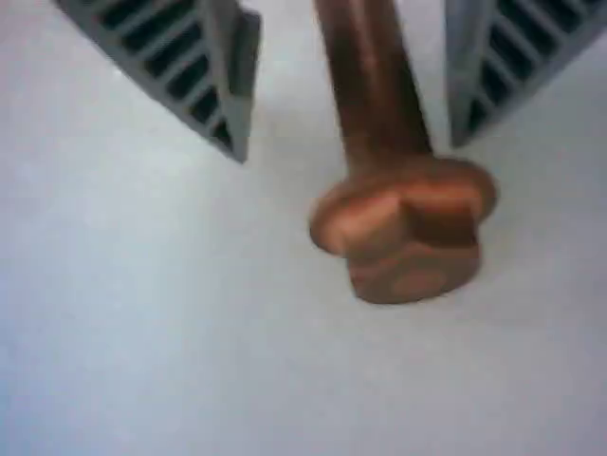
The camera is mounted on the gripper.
Work out how far the surface at (46, 139) is from the camera's viewpoint. Reply in plain English.
Maybe 114 mm.
Quick check: how far is the surface at (58, 98) from the surface at (46, 139)? Reply in plain English.
11 mm
Give me the range from the camera to the surface at (59, 140). Reply in plain English.
I'd estimate 115 mm.
How far away does the surface at (58, 98) sit from the point where this was shot? Reply in plain English.
Roughly 113 mm.
In three-dimensional space, how far apart are the surface at (68, 108) and the surface at (28, 57)? Reply in plain English.
Estimated: 15 mm.
What's the camera depth reading for the surface at (34, 151)? Reply in plain English.
The surface at (34, 151) sits about 114 mm away.
